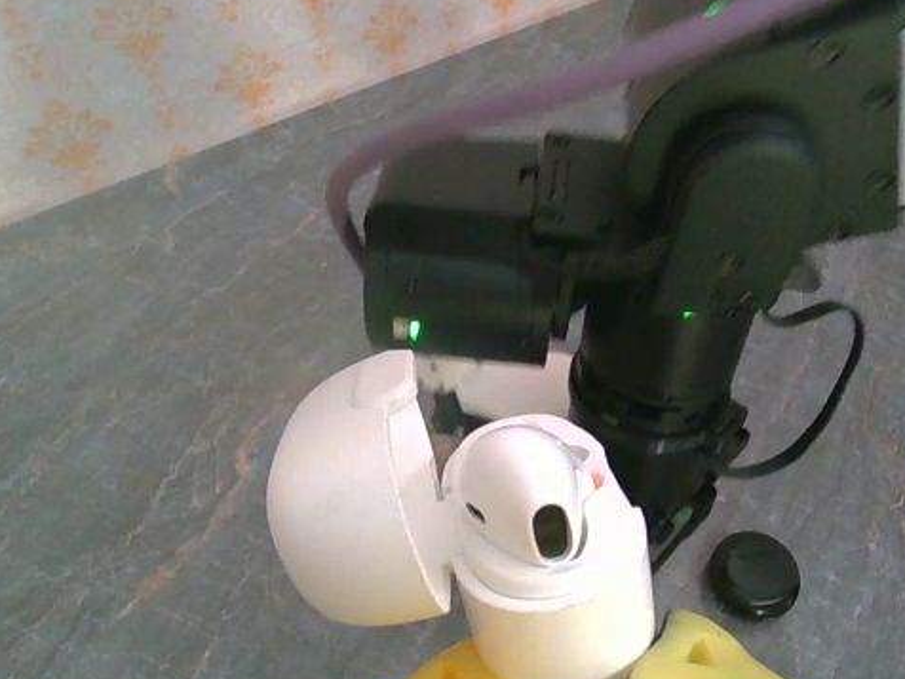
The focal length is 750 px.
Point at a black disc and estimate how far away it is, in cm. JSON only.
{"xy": [753, 571], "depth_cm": 39.8}
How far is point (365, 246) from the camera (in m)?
0.222
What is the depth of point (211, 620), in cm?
36.9
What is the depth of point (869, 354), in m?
0.534
